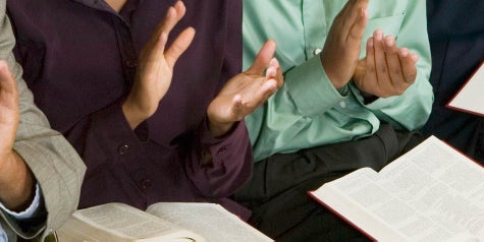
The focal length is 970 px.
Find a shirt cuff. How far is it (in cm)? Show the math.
Location: (312, 87)
Edge pixels: (296, 67), (328, 108)
Apparent span = sqrt((328 - 296)^2 + (108 - 67)^2) = 52 px
True span: about 8.0 cm
Distance from the camera = focal length * true span / apparent span = 970 * 8.0 / 52 = 149.2 cm
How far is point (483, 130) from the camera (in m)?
1.68
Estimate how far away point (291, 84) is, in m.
1.50
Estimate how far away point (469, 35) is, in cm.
174.2
